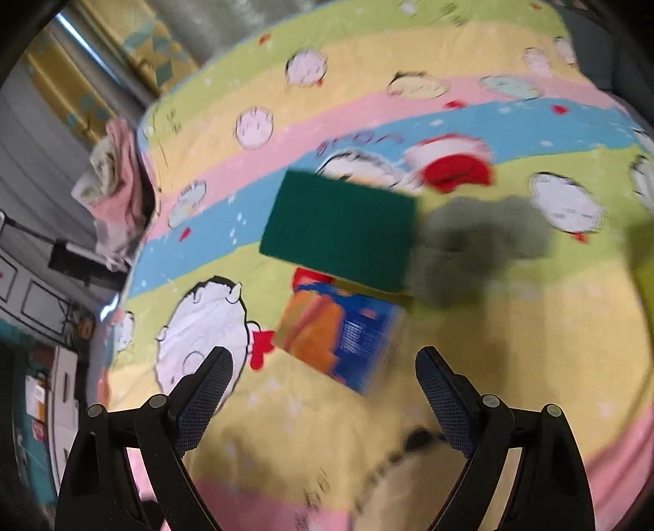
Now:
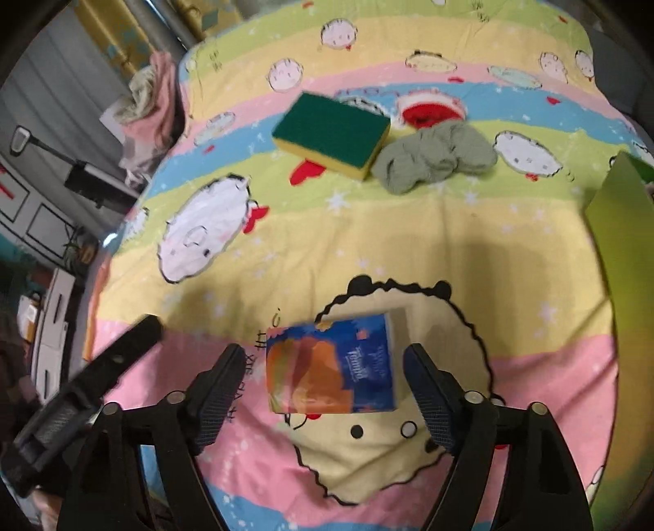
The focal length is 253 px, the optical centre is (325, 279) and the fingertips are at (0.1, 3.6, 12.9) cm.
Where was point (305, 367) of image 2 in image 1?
out of view
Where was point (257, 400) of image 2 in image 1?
out of view
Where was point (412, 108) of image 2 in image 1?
[430, 165]
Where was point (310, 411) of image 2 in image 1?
out of view
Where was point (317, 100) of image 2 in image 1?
[311, 183]
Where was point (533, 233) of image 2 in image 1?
[591, 321]
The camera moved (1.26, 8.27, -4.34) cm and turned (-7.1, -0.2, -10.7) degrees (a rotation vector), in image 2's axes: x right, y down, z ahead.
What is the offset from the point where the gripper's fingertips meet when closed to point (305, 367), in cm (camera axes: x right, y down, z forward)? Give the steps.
In image 1: out of view, so can't triangulate
Depth by eye ≈ 12.9 cm
Right of the camera ≈ -1.0 cm
Down from the camera ≈ 4.7 cm
From the fingertips = (right, down, depth) − fingertips = (-1.0, 4.7, 12.9) − (0.1, 3.6, 12.9) = (-1.1, 1.1, 0.0) cm
Between the fingers? yes
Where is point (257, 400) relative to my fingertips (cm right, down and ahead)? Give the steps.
In image 1: out of view, so can't triangulate
Depth by eye ≈ 15.7 cm
Right of the camera ≈ -4.7 cm
Down from the camera ≈ 8.4 cm
From the fingertips = (right, down, depth) − fingertips = (-4.7, 8.4, 15.7) − (0.1, 3.6, 12.9) = (-4.8, 4.8, 2.8) cm
Between the fingers? no
